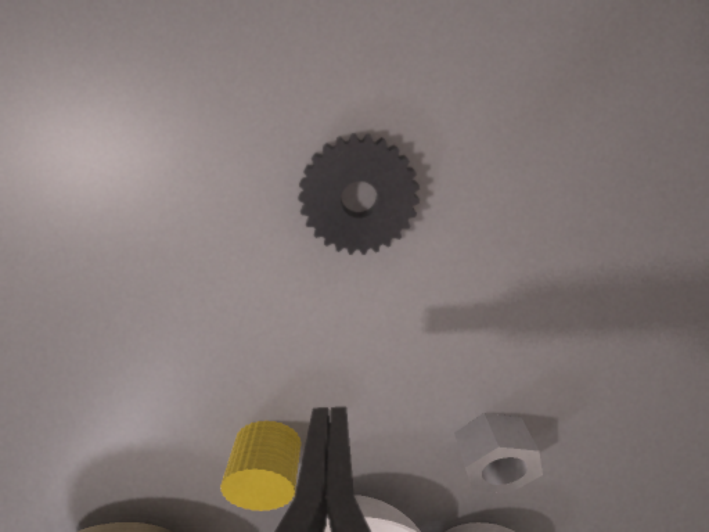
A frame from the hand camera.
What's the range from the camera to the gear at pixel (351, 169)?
116 mm

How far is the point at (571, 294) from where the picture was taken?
151 mm

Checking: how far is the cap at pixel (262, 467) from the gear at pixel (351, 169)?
147 mm

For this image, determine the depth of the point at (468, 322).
157 mm

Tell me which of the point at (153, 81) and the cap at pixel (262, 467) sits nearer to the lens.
the point at (153, 81)

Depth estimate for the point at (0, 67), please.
106 mm

